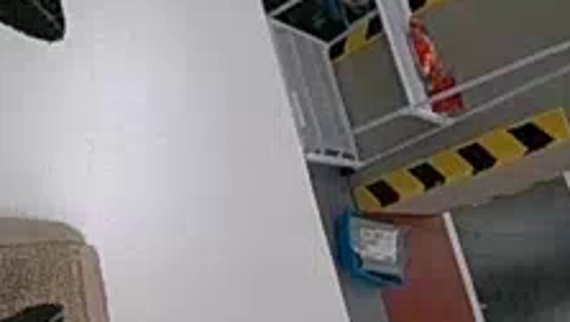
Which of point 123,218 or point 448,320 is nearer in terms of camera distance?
point 123,218

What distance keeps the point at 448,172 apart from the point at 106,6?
5.851 feet

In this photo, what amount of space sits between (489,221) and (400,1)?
2.047 meters

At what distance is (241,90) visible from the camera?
1.385 feet

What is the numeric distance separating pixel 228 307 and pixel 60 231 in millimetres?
113

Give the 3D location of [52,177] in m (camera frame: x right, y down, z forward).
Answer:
(-0.117, 0.008, 0.276)

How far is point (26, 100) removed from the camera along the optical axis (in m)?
0.280

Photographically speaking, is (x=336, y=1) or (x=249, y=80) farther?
(x=336, y=1)

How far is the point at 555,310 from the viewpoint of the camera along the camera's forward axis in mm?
3942

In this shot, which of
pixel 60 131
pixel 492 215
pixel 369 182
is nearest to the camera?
pixel 60 131

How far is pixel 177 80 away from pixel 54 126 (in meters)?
0.105

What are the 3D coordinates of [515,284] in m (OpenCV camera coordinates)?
(1.434, 0.776, 3.446)

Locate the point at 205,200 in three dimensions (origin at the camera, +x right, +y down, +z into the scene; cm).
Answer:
(-5.1, 2.5, 35.3)

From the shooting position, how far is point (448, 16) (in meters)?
2.027

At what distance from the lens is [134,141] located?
1.069 feet

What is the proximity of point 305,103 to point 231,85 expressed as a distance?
1612 mm

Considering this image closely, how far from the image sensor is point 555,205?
16.887 feet

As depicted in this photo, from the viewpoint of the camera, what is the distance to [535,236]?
4.239 metres

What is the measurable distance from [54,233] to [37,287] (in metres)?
0.031

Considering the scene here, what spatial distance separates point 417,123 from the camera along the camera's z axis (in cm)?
200.7

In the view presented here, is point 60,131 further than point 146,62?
No

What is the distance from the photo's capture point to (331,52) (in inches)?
91.33

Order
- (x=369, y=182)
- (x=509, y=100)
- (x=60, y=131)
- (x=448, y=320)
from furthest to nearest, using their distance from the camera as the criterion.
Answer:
1. (x=448, y=320)
2. (x=369, y=182)
3. (x=509, y=100)
4. (x=60, y=131)
